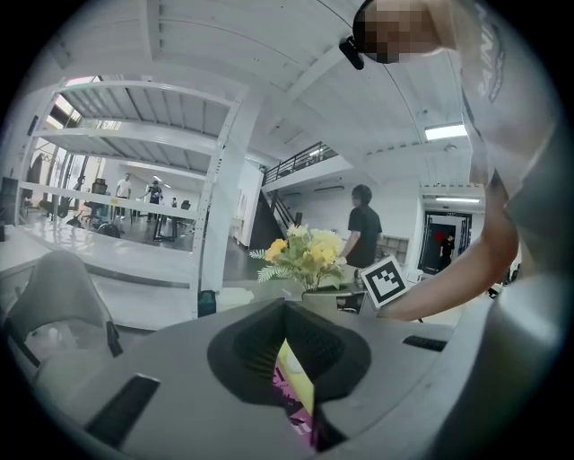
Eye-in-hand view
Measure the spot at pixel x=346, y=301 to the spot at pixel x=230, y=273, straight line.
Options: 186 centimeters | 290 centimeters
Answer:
186 centimeters
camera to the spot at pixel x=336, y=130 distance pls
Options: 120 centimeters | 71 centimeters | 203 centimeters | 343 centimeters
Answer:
203 centimeters
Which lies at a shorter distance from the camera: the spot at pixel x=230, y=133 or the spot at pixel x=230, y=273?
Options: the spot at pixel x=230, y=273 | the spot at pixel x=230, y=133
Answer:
the spot at pixel x=230, y=133
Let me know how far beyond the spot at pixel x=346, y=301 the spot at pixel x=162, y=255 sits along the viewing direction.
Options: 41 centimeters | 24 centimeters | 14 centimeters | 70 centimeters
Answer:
70 centimeters
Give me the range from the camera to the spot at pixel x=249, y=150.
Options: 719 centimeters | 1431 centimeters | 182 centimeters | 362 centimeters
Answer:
719 centimeters
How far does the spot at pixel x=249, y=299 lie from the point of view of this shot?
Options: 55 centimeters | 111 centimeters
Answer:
111 centimeters
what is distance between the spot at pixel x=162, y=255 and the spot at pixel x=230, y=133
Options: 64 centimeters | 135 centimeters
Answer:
135 centimeters
